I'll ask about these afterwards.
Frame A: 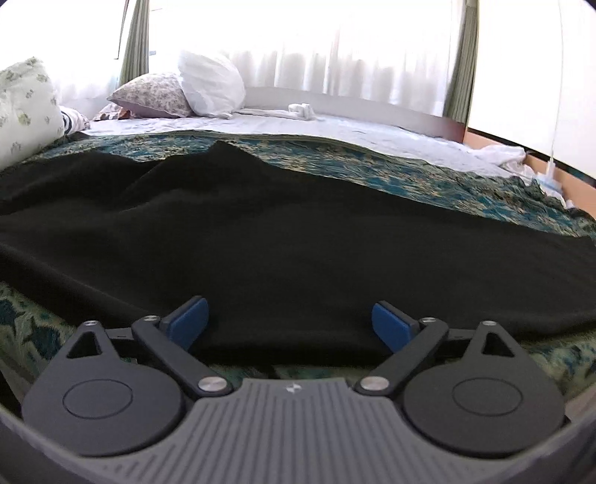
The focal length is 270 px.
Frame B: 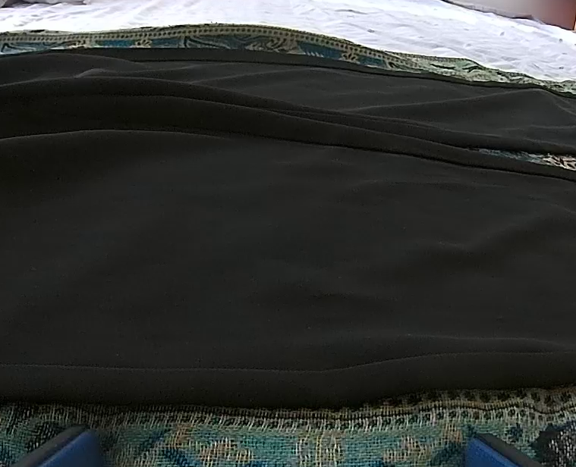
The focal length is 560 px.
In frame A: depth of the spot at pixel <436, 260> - 0.2 meters
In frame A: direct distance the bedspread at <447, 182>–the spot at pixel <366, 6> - 1.6 meters
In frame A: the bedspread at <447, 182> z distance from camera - 0.5 meters
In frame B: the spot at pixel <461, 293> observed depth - 0.2 meters
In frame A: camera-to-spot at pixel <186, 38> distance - 1.4 meters
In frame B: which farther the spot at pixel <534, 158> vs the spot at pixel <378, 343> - the spot at pixel <534, 158>
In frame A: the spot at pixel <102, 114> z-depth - 1.2 meters
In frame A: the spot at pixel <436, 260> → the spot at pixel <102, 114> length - 1.8 meters
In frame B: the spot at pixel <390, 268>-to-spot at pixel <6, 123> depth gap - 0.1 meters
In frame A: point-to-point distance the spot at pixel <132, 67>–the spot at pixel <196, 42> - 0.5 meters
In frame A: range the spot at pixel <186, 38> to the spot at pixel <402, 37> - 1.5 meters
